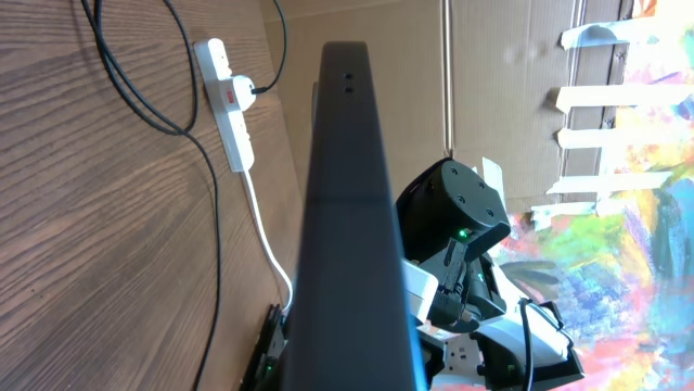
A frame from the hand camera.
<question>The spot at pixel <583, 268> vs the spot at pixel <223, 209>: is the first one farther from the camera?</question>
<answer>yes</answer>
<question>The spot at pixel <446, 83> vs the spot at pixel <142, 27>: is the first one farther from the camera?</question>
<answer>yes</answer>
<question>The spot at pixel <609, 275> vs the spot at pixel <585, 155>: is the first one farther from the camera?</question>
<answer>yes</answer>
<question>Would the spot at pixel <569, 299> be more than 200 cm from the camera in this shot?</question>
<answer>no</answer>
